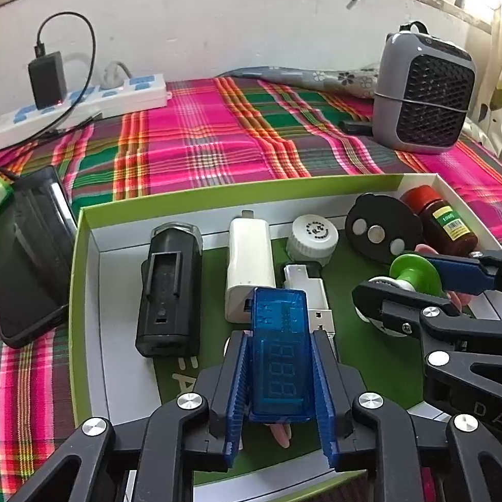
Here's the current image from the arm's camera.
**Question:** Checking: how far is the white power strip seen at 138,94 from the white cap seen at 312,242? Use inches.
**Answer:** It comes to 11.6 in.

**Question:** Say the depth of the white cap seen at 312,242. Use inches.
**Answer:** Close to 6.6 in.

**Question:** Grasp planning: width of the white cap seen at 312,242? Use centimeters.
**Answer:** The white cap seen at 312,242: about 2.6 cm.

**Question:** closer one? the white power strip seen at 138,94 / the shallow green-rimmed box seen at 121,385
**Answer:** Looks like the shallow green-rimmed box.

